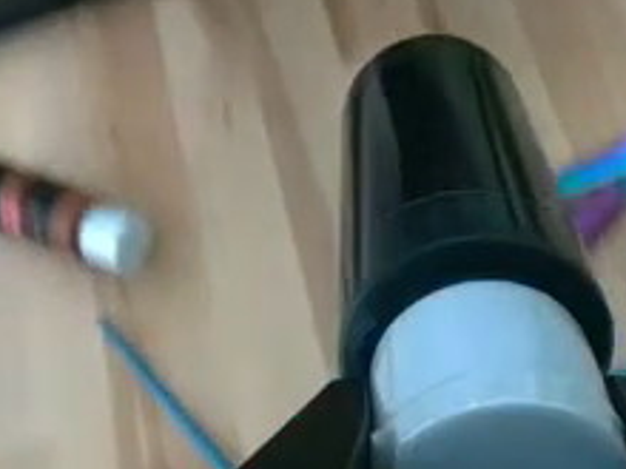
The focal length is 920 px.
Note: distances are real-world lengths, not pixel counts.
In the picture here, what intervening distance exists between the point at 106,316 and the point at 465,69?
0.33 metres

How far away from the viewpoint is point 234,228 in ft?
1.45

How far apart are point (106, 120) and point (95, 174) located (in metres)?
0.03

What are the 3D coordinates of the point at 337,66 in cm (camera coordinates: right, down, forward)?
(1.3, -8.3, 45.7)

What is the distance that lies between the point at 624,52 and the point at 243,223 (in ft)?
0.64

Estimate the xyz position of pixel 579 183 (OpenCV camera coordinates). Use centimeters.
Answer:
(11.5, -2.2, 39.0)

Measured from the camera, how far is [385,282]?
0.11m

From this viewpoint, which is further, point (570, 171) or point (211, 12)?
point (211, 12)

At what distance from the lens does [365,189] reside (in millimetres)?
129

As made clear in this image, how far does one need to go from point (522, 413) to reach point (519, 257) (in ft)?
0.08

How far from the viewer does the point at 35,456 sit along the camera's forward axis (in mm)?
433

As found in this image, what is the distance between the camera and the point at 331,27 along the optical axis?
0.47m

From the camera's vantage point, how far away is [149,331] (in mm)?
438

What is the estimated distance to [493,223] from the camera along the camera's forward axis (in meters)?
0.11

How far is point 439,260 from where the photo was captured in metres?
0.10

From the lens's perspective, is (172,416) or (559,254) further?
(172,416)

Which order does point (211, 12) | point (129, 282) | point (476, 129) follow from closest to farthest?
point (476, 129)
point (129, 282)
point (211, 12)

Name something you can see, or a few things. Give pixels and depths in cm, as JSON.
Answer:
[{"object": "dark paint bottle", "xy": [456, 288], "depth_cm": 10.2}]
